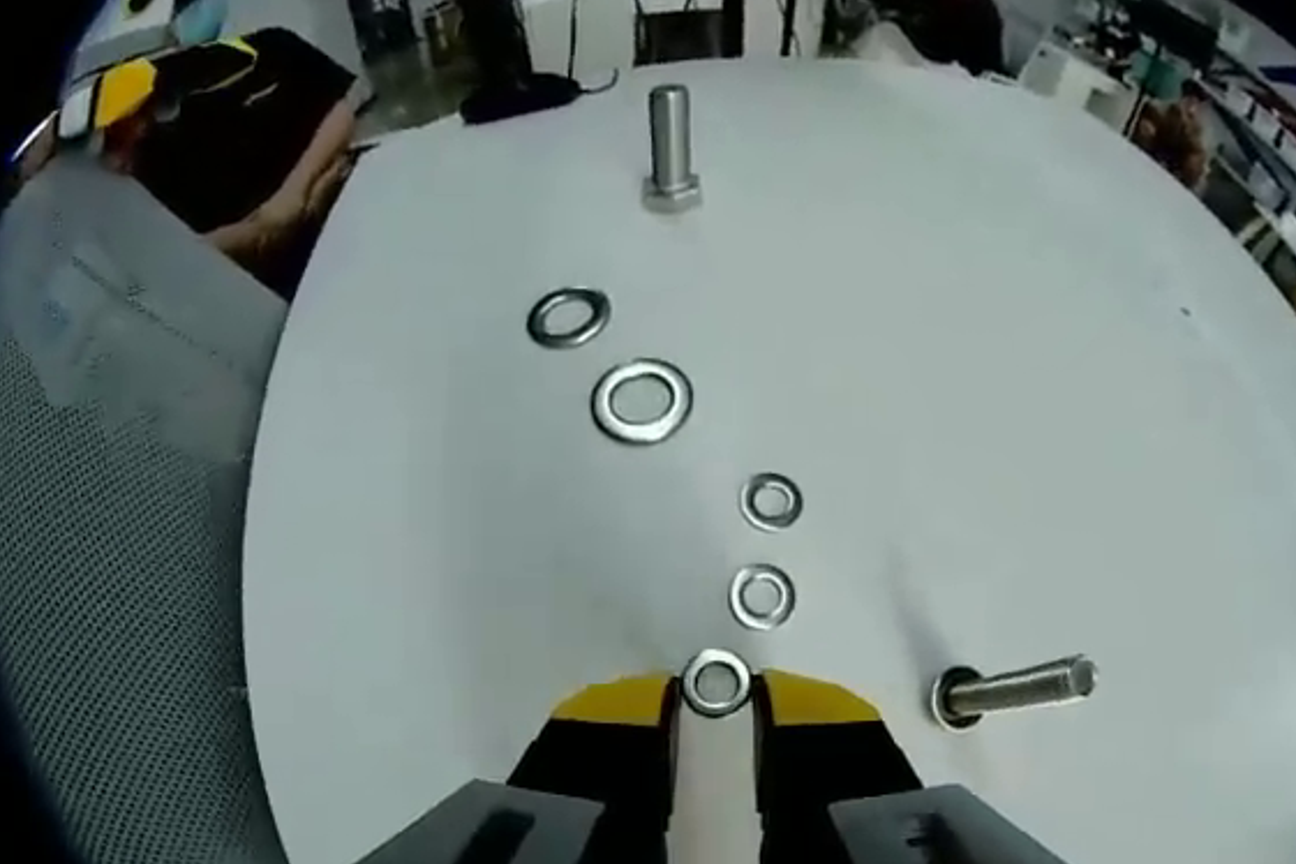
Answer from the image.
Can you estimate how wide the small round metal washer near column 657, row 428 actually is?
about 3.5 cm
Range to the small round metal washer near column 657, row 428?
about 17.0 cm
